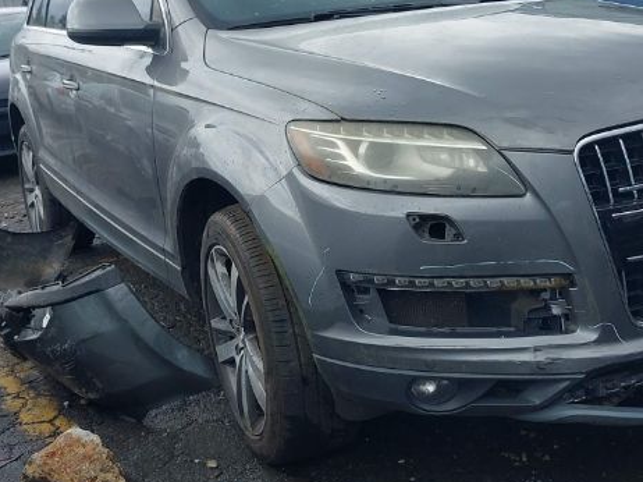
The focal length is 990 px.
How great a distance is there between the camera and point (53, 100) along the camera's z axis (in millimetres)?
4706

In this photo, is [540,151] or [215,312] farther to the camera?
[215,312]

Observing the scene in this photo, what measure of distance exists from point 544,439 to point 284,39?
1.47 metres

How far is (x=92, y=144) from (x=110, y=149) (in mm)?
278

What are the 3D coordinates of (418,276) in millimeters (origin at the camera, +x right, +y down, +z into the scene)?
(235, 85, 2401)

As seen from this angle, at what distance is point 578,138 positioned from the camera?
2.37 metres

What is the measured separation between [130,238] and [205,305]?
0.76 meters

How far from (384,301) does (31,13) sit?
153 inches

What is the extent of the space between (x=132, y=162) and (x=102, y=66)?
54 centimetres

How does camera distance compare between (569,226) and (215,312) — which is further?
(215,312)

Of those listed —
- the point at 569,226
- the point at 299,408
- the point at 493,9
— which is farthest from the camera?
the point at 493,9

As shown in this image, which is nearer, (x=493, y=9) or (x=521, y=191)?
(x=521, y=191)

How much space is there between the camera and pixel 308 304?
8.42ft

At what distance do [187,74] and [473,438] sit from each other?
1.47m

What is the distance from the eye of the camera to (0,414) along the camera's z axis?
3744 millimetres

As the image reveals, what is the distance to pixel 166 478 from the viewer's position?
3.09 m

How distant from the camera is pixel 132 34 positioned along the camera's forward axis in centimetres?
338

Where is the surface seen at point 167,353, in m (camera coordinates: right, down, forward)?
(-0.52, 0.38, 3.40)

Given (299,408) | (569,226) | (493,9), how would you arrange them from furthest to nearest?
(493,9)
(299,408)
(569,226)

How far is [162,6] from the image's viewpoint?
11.6ft

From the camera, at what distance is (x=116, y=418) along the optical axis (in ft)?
11.7

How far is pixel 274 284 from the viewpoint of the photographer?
2.72m

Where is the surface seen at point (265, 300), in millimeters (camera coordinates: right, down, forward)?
(-154, 160, 2716)
